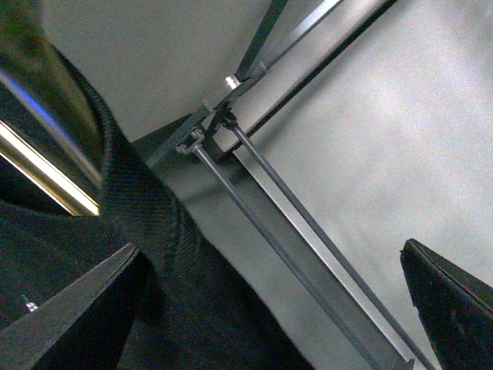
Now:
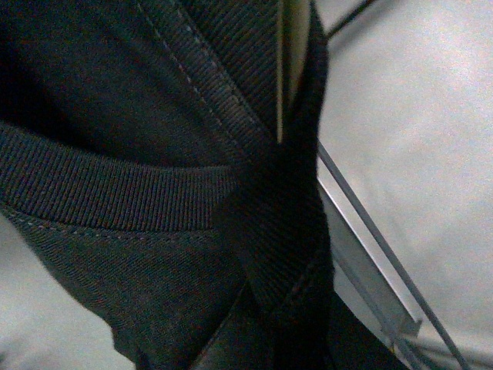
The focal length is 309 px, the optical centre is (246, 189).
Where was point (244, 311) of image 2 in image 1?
on the gripper
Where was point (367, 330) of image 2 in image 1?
on the gripper
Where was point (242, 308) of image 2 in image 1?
on the gripper
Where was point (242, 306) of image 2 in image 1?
on the gripper
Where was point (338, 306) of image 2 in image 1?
on the gripper
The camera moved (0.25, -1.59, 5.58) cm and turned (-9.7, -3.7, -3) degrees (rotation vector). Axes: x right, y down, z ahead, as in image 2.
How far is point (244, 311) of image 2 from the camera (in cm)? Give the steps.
Match in image 1: it moves with the camera, so can't triangulate
Estimated depth ≈ 6.3 cm
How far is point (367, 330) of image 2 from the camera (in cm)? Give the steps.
Match in image 1: it moves with the camera, so can't triangulate
Estimated depth ≈ 6.1 cm
